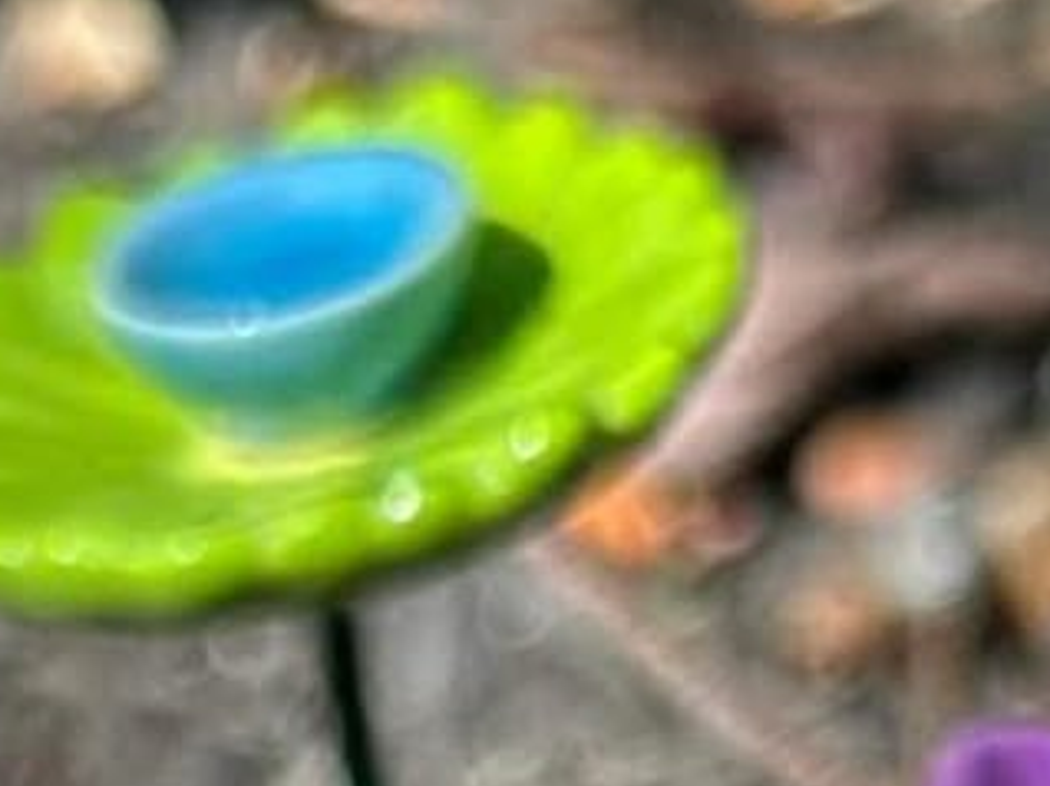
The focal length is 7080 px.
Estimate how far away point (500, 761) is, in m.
0.631
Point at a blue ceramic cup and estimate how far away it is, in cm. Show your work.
Position in the image: (292, 285)
Opposite edges: (110, 335), (473, 229)
Apparent size = √((473 − 110)² + (335 − 229)²) = 378 px
Physical size ≈ 2.4 cm
Distance = focal length × physical size ÷ apparent size = 7080 × 2.4 ÷ 378 = 45.0 cm
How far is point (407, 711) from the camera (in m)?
0.638
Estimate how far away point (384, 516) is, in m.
0.414
